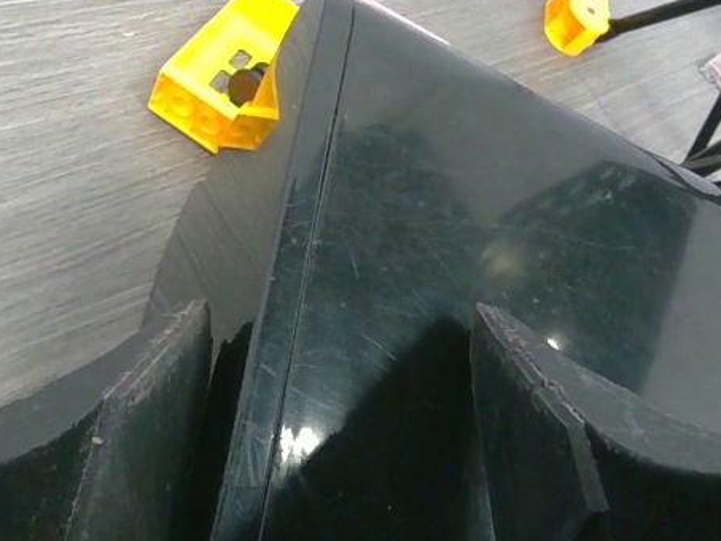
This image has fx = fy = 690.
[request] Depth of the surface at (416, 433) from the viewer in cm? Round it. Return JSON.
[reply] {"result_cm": 13}
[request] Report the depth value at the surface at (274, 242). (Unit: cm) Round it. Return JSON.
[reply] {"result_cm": 14}
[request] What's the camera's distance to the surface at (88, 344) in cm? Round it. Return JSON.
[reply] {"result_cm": 29}
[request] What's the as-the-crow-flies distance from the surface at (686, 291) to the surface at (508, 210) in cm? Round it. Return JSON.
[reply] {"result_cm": 6}
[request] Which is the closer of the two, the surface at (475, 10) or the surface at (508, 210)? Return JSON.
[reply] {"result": "surface at (508, 210)"}
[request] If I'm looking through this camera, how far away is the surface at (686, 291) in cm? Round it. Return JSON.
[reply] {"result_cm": 19}
